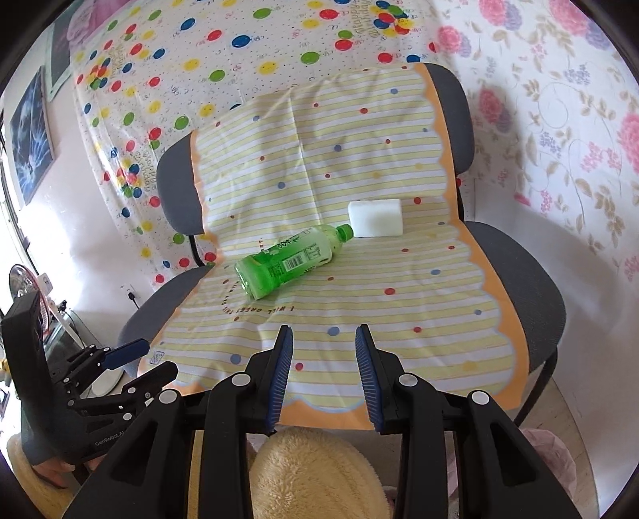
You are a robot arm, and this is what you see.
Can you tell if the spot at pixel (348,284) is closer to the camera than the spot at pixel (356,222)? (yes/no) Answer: yes
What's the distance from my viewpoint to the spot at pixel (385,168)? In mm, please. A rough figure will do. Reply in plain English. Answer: Relative to the camera, the spot at pixel (385,168) sits at a depth of 454 millimetres.
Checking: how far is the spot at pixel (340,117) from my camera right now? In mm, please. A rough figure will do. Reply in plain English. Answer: The range from the camera to the spot at pixel (340,117) is 424 millimetres.
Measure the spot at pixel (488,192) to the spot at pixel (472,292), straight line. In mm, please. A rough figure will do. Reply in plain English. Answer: Going straight from the spot at pixel (488,192) to the spot at pixel (472,292) covers 625 millimetres.
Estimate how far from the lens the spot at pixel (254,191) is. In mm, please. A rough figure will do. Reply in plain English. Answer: From the look of it, the spot at pixel (254,191) is 499 millimetres from the camera.
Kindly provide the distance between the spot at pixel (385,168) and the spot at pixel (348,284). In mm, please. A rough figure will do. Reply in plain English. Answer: The direct distance between the spot at pixel (385,168) and the spot at pixel (348,284) works out to 258 millimetres.
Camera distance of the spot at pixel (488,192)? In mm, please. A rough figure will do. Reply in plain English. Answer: Along the camera's viewing axis, the spot at pixel (488,192) is 675 millimetres out.
